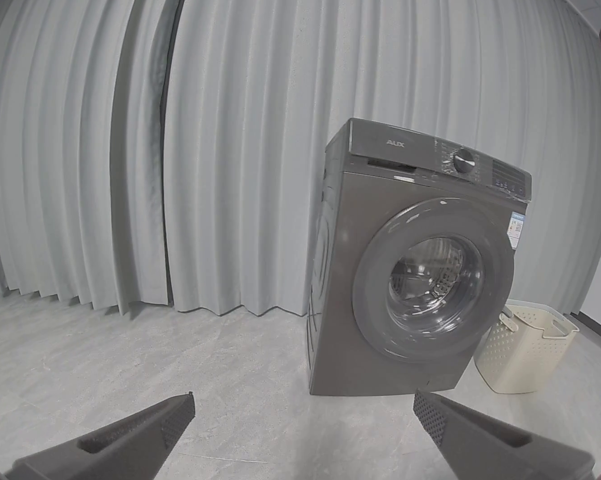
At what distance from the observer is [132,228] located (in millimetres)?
998

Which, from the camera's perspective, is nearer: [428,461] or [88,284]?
[428,461]

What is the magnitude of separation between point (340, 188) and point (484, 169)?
39.7 centimetres

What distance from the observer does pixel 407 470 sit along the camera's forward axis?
41.8 centimetres

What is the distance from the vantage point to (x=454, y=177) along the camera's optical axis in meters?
0.518

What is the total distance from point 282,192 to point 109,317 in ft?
3.667

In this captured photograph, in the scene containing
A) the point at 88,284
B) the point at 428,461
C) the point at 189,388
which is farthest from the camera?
the point at 88,284

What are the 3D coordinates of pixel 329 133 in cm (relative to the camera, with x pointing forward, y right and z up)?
(101.1, 12.5, 47.6)

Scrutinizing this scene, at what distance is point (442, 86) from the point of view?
93.9 centimetres

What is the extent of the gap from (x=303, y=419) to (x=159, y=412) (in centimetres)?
72.7

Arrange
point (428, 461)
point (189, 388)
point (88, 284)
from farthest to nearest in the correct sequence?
1. point (88, 284)
2. point (189, 388)
3. point (428, 461)

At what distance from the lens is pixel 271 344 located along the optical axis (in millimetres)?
964

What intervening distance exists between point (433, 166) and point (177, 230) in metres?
1.030

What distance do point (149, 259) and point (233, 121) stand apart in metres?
0.767

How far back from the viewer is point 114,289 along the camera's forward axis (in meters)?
0.924

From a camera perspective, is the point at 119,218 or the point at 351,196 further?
the point at 119,218

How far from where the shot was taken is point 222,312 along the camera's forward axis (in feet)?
3.743

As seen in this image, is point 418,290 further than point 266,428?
Yes

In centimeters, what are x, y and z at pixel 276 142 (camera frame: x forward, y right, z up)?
(102.1, -10.5, 43.7)

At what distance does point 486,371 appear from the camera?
2.498ft

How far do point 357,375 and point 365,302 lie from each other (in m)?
0.296

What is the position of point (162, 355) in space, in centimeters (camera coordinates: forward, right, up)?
(79.8, -57.5, -45.9)

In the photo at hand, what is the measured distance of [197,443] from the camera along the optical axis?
0.468 m
